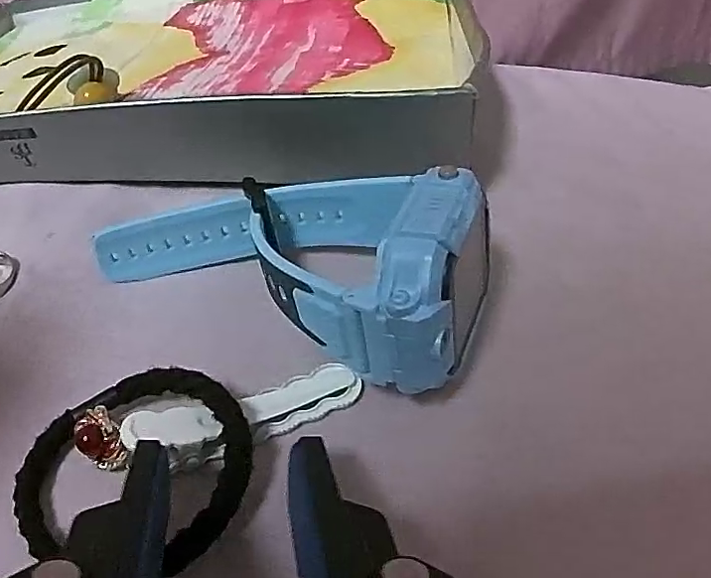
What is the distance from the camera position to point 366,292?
129mm

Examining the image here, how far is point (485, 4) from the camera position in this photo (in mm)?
917

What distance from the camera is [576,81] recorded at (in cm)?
29.9

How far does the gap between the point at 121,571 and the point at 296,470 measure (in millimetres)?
40

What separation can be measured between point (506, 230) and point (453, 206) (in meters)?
0.070

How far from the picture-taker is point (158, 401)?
139 mm

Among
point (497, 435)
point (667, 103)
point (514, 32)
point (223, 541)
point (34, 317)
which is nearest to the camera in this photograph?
point (223, 541)

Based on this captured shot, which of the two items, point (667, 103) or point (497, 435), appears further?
point (667, 103)

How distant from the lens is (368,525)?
0.091 meters

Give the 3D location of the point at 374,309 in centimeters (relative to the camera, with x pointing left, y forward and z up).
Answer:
(-0.4, 12.5, -0.4)

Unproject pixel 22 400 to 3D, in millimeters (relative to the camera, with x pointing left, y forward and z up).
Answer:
(86, 142, -30)

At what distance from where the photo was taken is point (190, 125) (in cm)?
18.9

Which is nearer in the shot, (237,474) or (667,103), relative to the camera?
(237,474)

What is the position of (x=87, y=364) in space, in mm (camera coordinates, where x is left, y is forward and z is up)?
(71, 152, -21)

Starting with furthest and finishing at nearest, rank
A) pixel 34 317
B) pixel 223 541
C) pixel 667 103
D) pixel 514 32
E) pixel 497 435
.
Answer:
pixel 514 32 → pixel 667 103 → pixel 34 317 → pixel 497 435 → pixel 223 541

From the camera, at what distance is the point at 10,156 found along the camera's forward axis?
8.00 inches

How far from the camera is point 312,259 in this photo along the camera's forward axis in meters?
0.185

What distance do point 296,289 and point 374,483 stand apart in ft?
0.158

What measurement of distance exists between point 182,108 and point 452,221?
10.2 cm

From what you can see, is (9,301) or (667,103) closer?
(9,301)

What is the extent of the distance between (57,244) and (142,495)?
0.418 ft

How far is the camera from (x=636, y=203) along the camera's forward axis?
0.214 m

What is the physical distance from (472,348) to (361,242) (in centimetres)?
4.6
